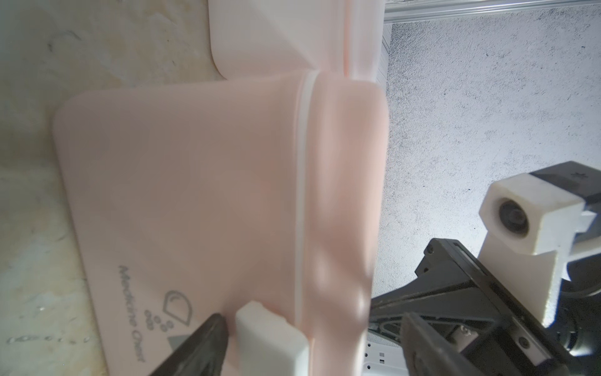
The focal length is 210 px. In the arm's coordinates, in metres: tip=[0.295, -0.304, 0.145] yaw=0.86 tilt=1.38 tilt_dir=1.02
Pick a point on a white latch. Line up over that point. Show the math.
White latch: pixel (270, 338)
Going straight down, the gripper lands at: (136, 288)
Gap right in the picture ≈ -0.021 m (measured parallel to the ground, though from here the point appears right of the landing spot)
Gap up in the picture ≈ 0.010 m (measured parallel to the ground, though from here the point appears below the landing spot)
Picture right, in the arm's axes = (cos(yaw), sin(yaw)) = (cos(0.86), sin(0.86)) = (0.652, 0.758)
Picture up, in the arm's axes = (-sin(yaw), cos(yaw)) = (-0.758, 0.652)
Move = gap right * picture right + gap up * picture up = -0.021 * (0.652, 0.758) + 0.010 * (-0.758, 0.652) = (-0.021, -0.009) m
Goal = tip + move = (0.295, -0.304) + (-0.021, -0.009) = (0.274, -0.313) m
Distance to move = sqrt((-0.021)^2 + (-0.009)^2) = 0.023 m
Lined up to begin with (within 0.02 m)? 0.023 >= 0.02, so no
